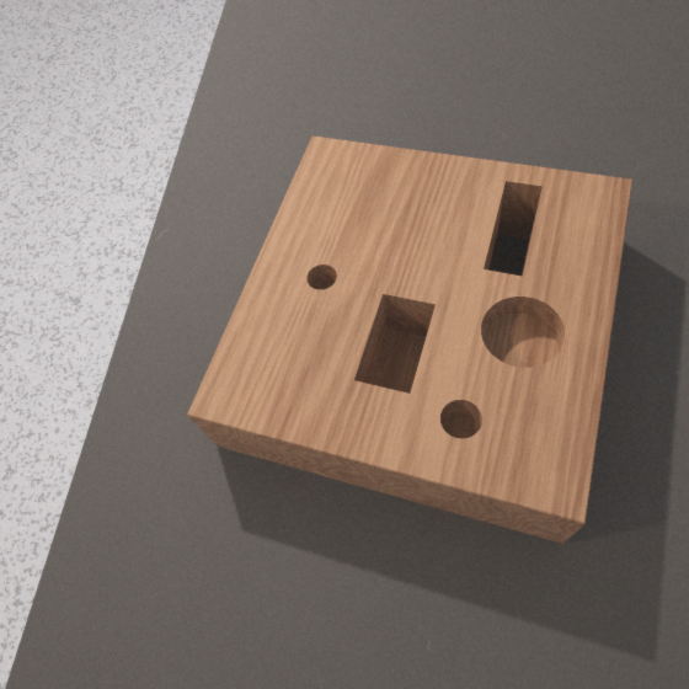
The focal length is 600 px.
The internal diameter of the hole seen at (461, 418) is 17mm.
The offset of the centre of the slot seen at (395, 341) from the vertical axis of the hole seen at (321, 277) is 52mm.
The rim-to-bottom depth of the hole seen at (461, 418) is 16mm.
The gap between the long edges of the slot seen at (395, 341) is 26mm.
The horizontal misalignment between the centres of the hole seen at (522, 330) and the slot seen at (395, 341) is 57mm.
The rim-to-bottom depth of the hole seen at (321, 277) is 16mm.
